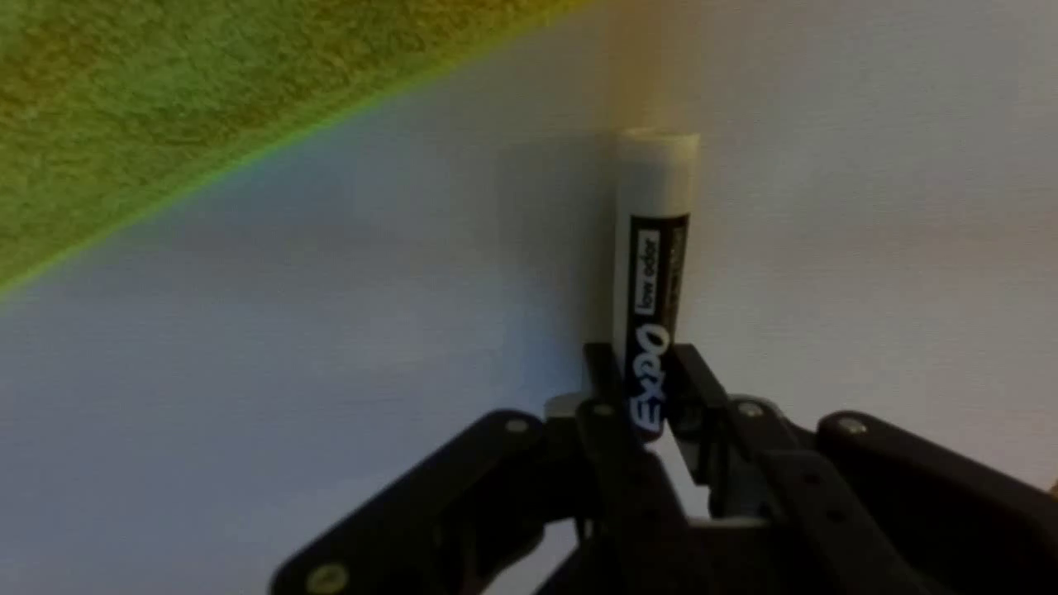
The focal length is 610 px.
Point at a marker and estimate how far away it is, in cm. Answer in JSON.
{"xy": [659, 151], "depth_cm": 13.5}
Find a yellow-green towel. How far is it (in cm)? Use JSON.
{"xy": [155, 88], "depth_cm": 13.4}
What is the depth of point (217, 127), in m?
0.140
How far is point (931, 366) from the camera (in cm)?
19.2
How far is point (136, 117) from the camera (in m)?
0.136
